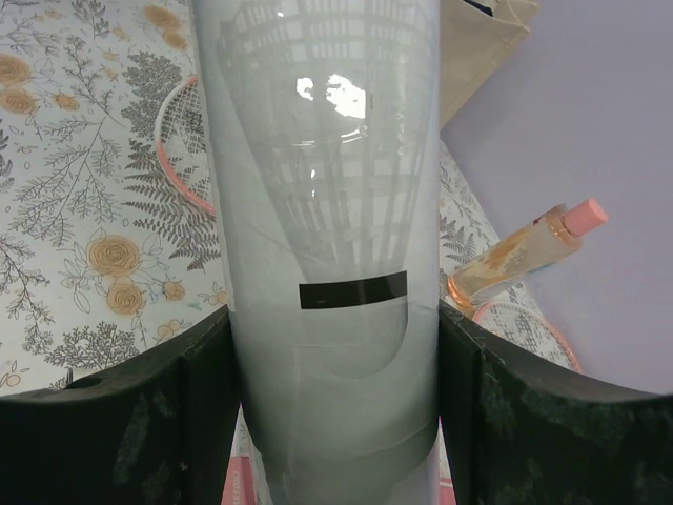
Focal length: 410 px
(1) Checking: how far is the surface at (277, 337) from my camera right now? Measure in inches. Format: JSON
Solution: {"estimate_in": 3.8}
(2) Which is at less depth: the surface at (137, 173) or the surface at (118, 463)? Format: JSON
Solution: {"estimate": "surface at (118, 463)"}
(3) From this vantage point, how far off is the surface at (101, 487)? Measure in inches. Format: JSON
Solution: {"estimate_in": 2.4}
